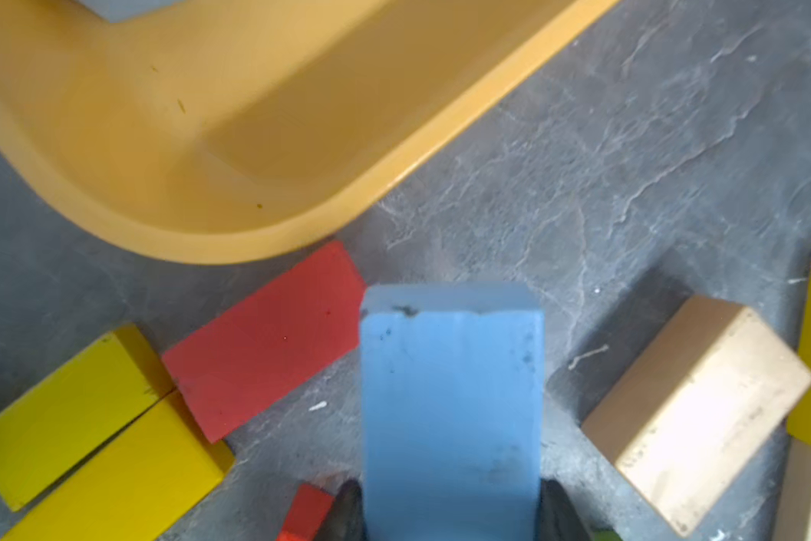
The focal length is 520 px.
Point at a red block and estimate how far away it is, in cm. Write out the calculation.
Location: (266, 346)
Edges: (186, 400), (363, 281)
Size in the image = √((363 − 186)² + (400 − 281)²) = 213 px
Physical size ≈ 6.1 cm
Distance from the camera = focal length × physical size ÷ size in the image = 520 × 6.1 ÷ 213 = 14.9 cm
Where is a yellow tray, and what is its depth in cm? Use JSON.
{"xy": [210, 129], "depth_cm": 16.6}
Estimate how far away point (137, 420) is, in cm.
15.1
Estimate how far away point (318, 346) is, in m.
0.154
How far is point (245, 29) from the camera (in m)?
0.168
